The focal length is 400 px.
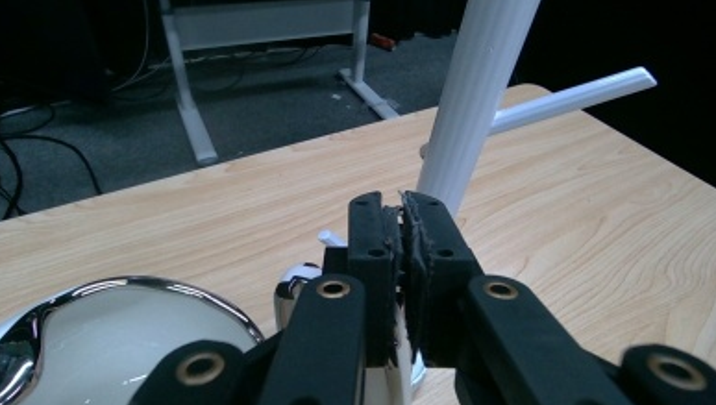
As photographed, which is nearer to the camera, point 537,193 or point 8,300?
point 8,300

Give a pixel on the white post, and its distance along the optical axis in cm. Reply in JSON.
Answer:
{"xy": [480, 93], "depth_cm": 12.6}

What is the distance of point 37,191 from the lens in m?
1.221

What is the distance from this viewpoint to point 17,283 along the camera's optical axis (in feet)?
0.940

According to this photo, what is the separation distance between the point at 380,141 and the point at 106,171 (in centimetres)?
120.8

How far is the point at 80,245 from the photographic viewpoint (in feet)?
1.037

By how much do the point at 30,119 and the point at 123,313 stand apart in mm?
1719

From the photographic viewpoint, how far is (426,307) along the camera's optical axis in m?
0.081

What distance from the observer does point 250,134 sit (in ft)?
4.900

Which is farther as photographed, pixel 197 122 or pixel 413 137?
pixel 197 122

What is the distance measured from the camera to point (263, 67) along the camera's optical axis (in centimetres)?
187.3

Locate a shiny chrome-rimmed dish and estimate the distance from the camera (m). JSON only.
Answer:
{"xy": [100, 339], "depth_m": 0.192}

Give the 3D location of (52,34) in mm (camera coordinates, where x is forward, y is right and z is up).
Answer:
(1225, -953, 526)

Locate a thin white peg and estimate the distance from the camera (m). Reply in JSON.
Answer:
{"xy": [576, 93], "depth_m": 0.132}

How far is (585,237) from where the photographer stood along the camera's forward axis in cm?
37.6

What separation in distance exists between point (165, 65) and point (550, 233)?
1.819 metres

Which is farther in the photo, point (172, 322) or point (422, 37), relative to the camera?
point (422, 37)

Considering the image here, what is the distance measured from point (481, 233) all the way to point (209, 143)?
4.046 ft

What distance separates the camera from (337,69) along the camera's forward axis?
6.338 ft

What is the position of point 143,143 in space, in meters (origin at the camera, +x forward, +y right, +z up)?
(1.423, -0.773, 0.213)
